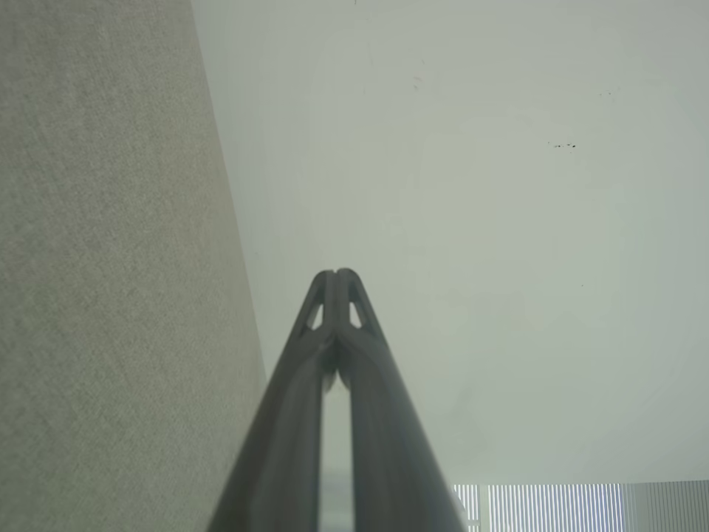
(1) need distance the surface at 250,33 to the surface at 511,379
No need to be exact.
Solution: About 35 inches.
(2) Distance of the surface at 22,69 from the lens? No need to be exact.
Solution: 6 inches, roughly.
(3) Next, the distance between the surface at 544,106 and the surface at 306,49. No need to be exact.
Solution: They're about 15 inches apart.
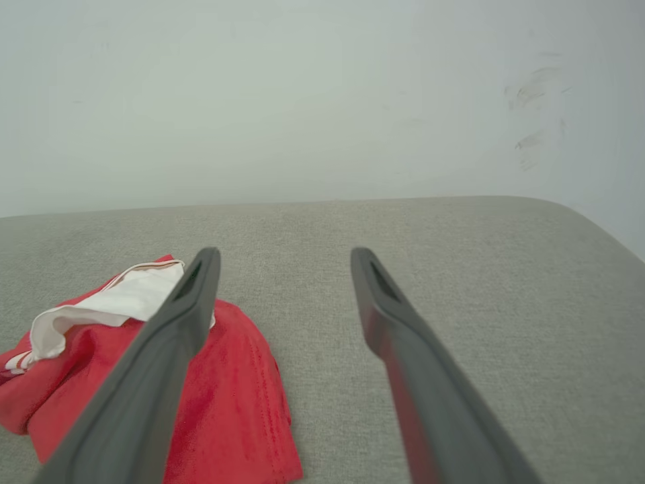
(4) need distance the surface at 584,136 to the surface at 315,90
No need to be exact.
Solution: About 19 inches.
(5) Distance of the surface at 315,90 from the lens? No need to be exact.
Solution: 23 inches, roughly.
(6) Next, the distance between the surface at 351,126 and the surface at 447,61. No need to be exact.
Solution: They're about 7 inches apart.
